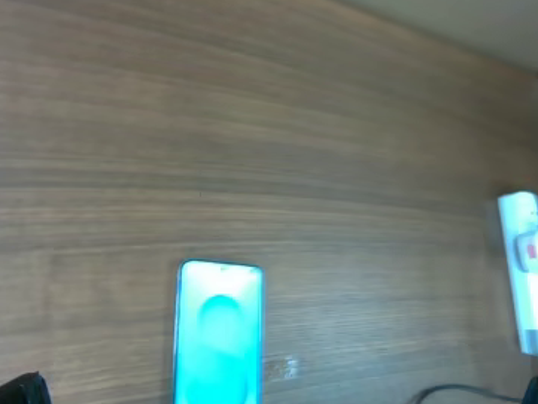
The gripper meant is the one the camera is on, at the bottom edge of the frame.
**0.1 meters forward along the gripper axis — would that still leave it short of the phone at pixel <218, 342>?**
Yes.

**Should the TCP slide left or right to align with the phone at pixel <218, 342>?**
Left.

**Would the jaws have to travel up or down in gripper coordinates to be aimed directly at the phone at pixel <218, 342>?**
Down.

